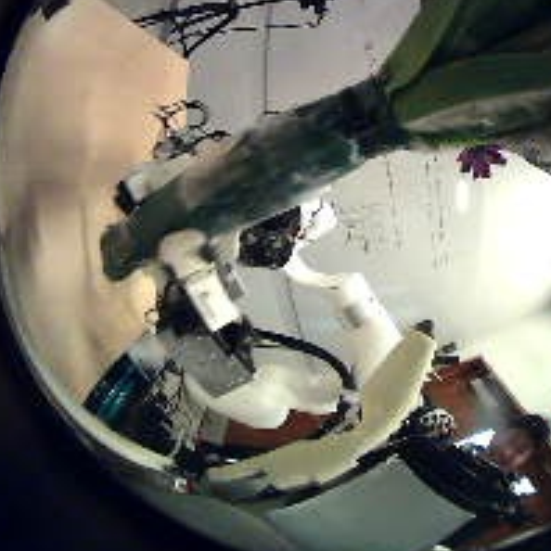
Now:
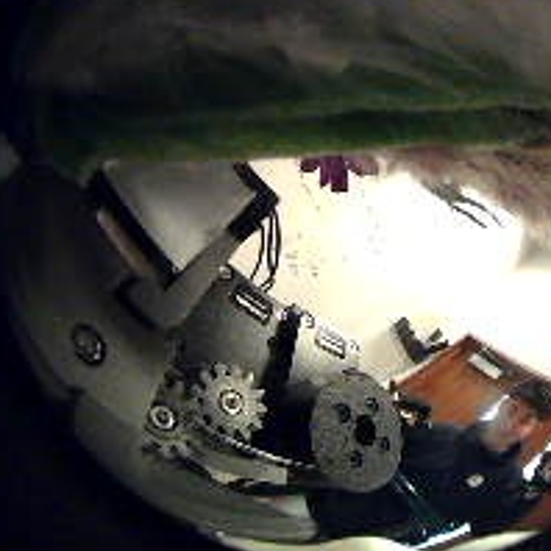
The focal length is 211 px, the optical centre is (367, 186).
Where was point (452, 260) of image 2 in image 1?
[495, 280]
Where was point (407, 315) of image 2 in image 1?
[434, 319]
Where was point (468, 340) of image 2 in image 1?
[477, 363]
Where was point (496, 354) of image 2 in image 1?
[498, 385]
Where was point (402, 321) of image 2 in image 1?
[425, 323]
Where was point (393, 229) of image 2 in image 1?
[454, 231]
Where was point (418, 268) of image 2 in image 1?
[463, 277]
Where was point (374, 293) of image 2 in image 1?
[413, 287]
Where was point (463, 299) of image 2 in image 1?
[489, 321]
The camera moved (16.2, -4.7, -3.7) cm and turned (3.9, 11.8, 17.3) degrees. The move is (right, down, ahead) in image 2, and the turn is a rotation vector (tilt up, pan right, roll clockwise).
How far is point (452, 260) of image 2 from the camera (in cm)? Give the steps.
In image 1: (495, 280)
Lens distortion: too large to triangulate
Depth by eye ≈ 133.5 cm
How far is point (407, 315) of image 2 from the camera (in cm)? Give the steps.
In image 1: (434, 319)
Lens distortion: too large to triangulate
Depth by eye ≈ 120.3 cm
